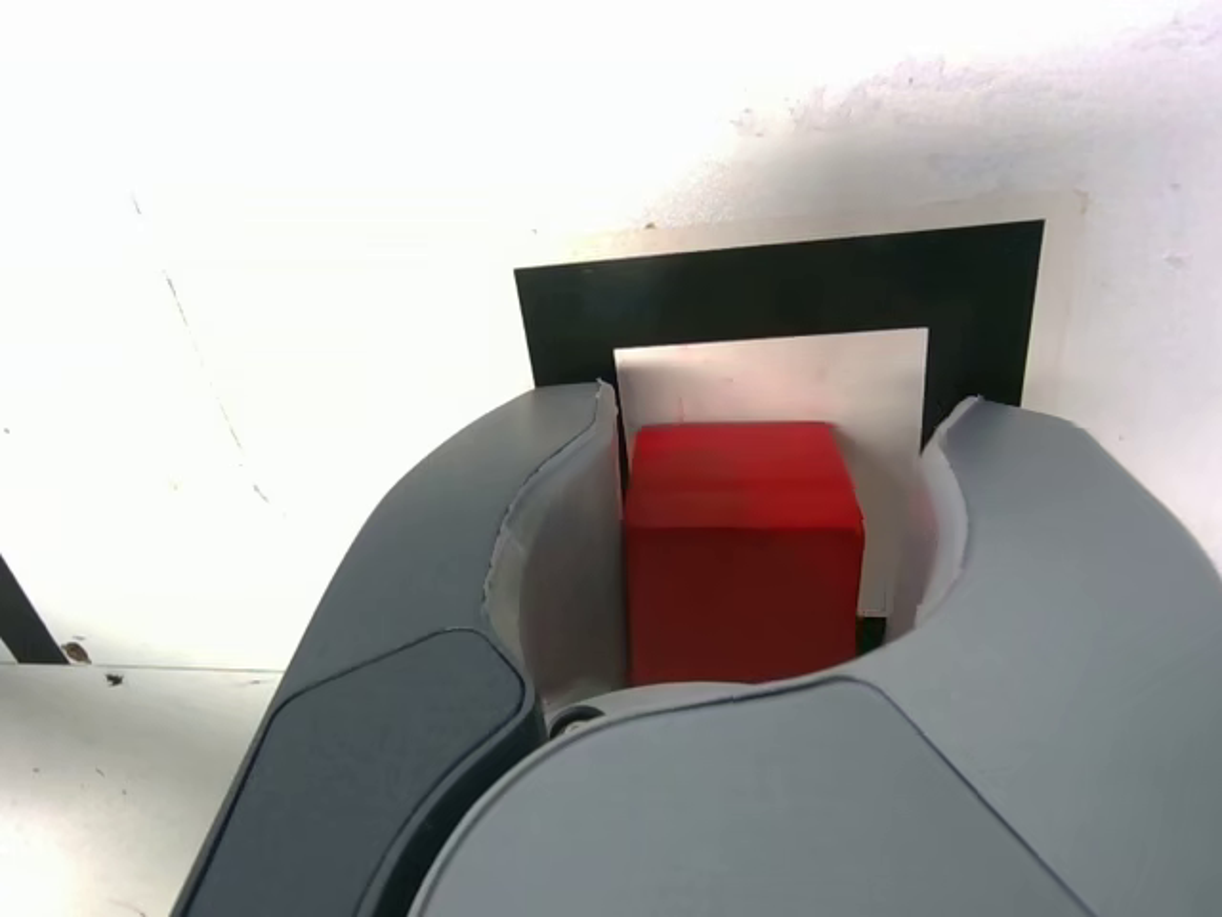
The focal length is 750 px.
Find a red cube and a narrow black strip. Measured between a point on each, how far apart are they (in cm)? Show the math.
Red cube: at (745, 535), depth ~ 12.3 cm
Narrow black strip: at (27, 639), depth ~ 23.0 cm
Gap in the image plane ~ 20.8 cm
Depth gap = 23.0 - 12.3 = 10.7 cm
Total distance = sqrt(gap in the image plane**2 + depth gap**2) = sqrt(20.8**2 + 10.7**2) = 23.4 cm
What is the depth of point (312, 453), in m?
0.179
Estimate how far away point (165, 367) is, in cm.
17.4
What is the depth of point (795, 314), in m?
0.144
